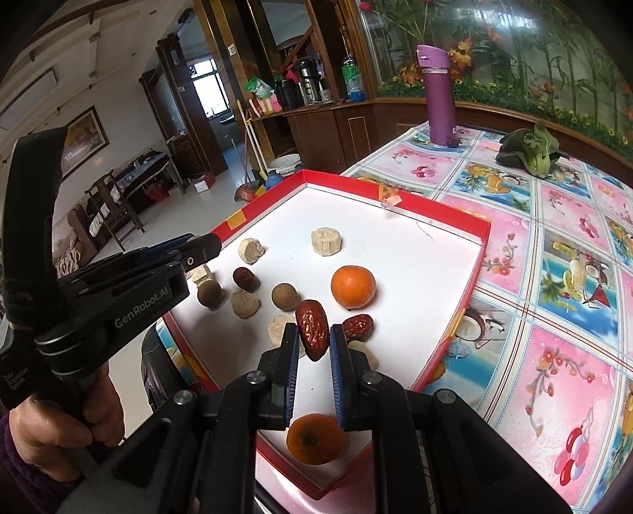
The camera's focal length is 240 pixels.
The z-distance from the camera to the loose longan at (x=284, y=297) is 7 in.
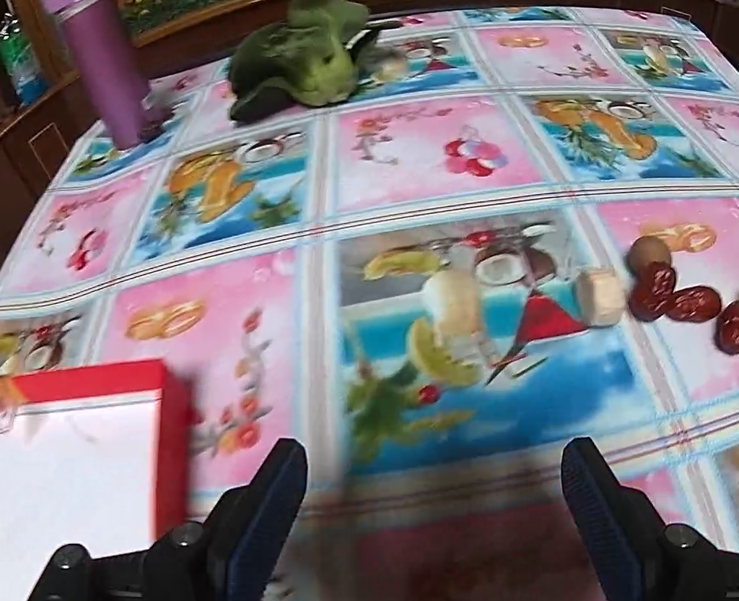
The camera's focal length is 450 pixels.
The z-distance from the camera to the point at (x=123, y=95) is 14 in.
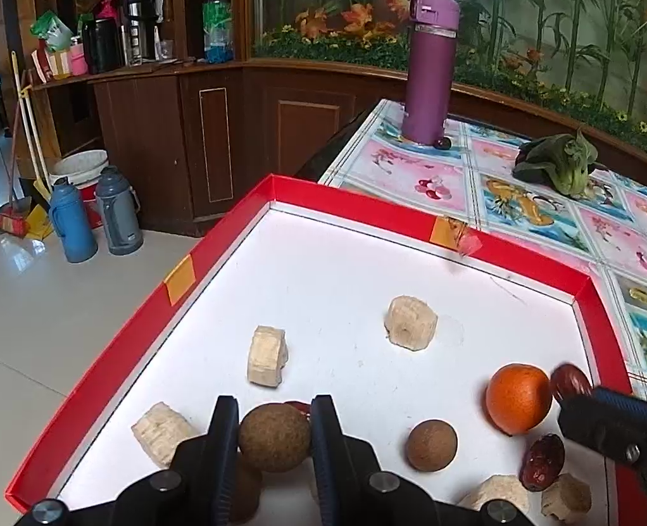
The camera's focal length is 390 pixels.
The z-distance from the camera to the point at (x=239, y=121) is 54 in.
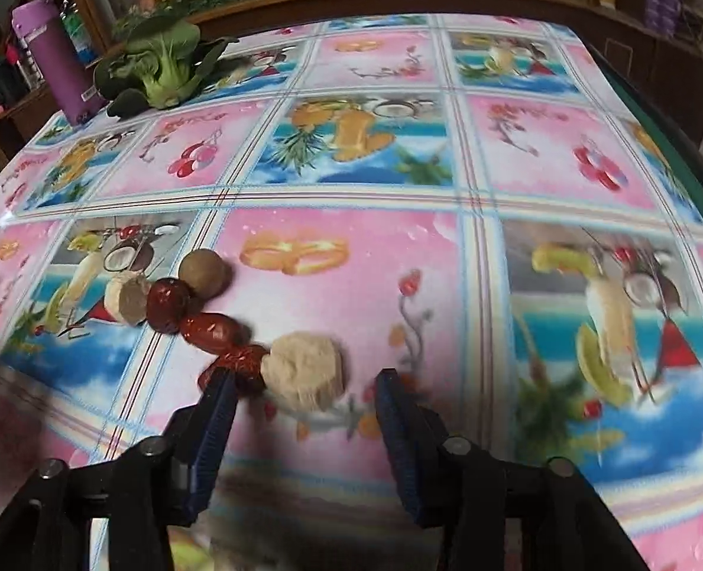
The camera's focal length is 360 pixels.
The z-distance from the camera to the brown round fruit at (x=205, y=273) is 6 in.
